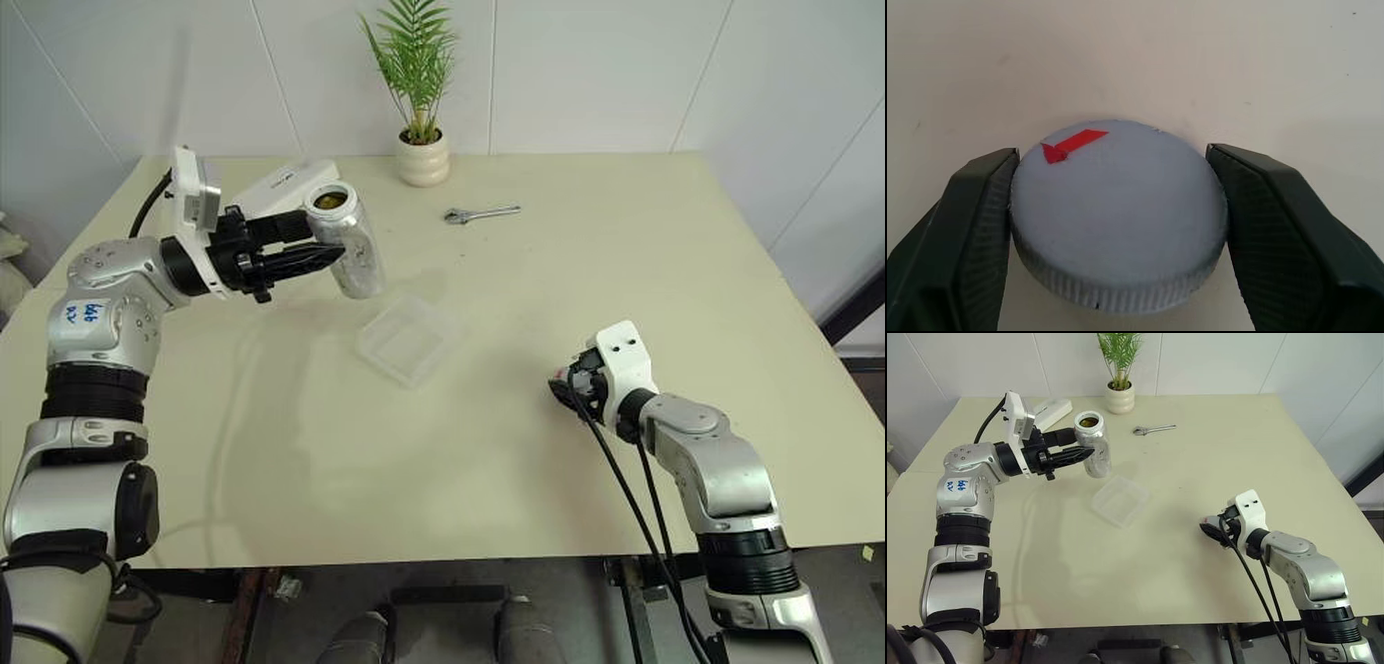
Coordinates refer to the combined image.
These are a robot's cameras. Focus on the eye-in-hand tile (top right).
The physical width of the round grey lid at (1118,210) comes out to 4.5 centimeters.
